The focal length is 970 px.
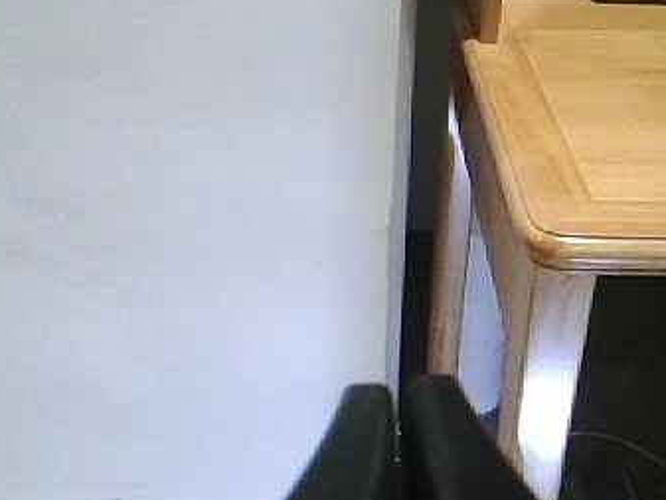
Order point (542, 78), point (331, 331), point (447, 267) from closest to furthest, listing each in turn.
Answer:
1. point (542, 78)
2. point (331, 331)
3. point (447, 267)

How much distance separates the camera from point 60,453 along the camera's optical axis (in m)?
1.001

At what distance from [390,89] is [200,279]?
24.9 cm

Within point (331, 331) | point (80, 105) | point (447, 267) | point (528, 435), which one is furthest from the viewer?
point (447, 267)

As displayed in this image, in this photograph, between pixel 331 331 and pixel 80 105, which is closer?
pixel 80 105

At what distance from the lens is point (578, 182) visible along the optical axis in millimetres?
588

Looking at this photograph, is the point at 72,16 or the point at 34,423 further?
the point at 34,423

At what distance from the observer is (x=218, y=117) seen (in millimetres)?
811

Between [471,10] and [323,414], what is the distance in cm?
41.9

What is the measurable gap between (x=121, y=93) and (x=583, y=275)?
1.371ft

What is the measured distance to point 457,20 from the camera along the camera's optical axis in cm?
82.7

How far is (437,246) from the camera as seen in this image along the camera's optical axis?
99.7 centimetres

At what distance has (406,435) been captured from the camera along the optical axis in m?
0.106

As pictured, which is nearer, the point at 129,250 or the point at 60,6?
the point at 60,6

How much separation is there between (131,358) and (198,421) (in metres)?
0.097

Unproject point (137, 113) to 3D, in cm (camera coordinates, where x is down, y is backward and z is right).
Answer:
(-11.1, -80.9, -15.9)

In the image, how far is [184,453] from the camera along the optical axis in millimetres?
1005

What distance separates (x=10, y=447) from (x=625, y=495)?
0.816 metres

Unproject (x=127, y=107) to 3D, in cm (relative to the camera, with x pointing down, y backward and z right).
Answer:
(-11.6, -80.6, -16.6)

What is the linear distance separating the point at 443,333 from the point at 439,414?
0.886m

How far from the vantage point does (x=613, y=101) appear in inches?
27.08

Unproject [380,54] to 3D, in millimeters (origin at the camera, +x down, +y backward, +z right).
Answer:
(-157, -780, 38)

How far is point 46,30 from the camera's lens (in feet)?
2.530
